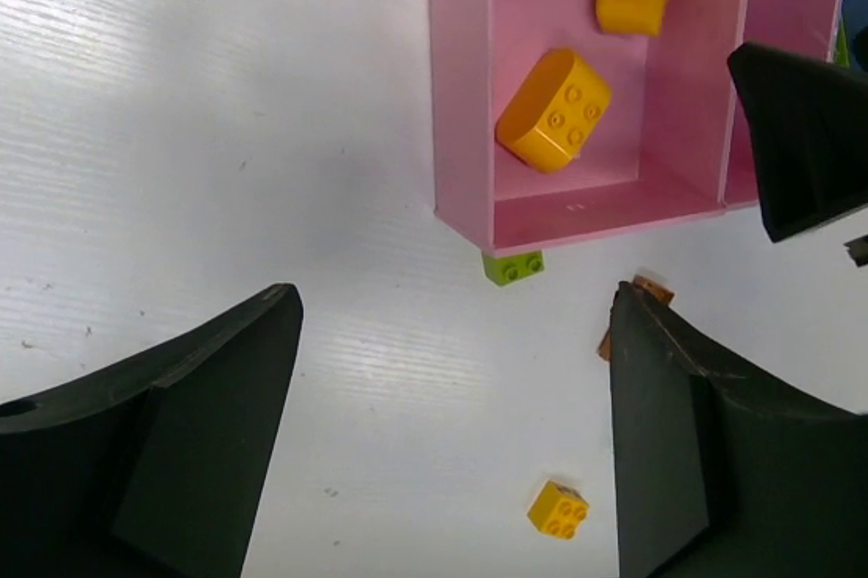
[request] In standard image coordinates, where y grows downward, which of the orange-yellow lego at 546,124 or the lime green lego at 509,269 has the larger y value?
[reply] the lime green lego
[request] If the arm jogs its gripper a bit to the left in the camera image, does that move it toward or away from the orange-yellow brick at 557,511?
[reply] away from
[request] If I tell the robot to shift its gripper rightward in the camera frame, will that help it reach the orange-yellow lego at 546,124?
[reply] yes
